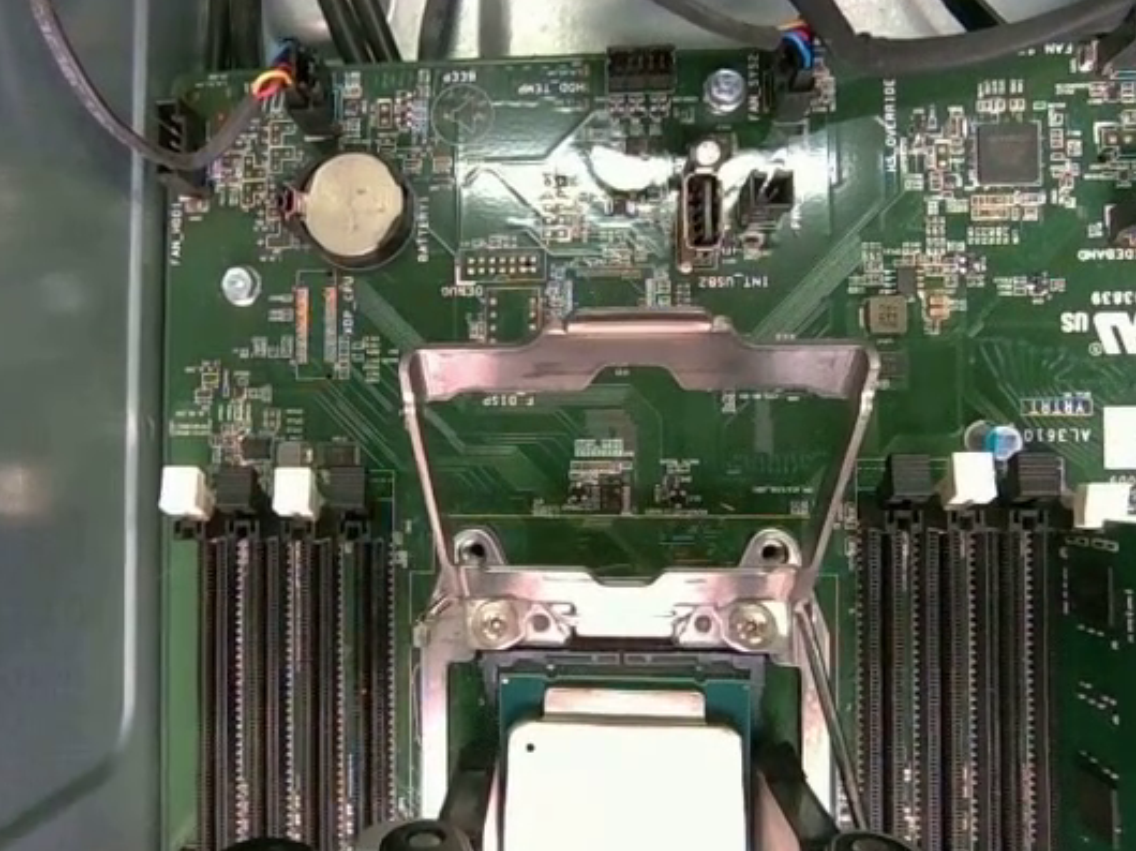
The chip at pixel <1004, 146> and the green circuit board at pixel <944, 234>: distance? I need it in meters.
0.020 m

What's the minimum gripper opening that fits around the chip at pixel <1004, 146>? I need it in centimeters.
1.2 cm

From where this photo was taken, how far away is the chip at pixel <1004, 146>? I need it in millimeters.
156 mm

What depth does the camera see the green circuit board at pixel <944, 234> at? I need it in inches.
6.2 in

